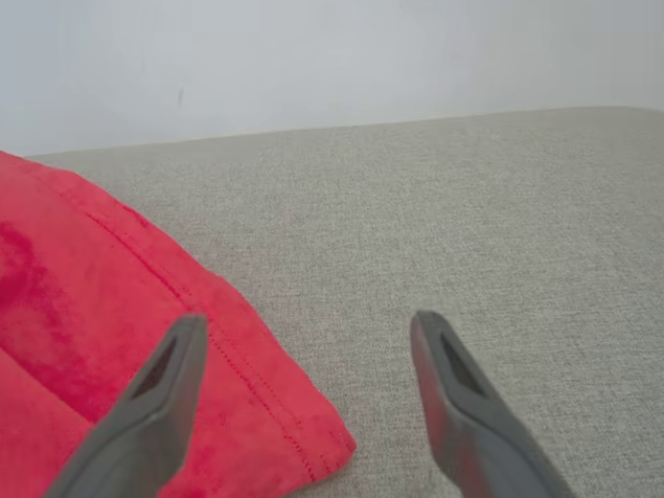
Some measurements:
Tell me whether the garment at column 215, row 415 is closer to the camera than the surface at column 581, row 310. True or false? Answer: true
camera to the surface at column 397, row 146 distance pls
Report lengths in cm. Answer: About 38.1 cm.
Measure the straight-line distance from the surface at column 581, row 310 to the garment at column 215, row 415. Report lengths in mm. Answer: Approximately 158 mm.
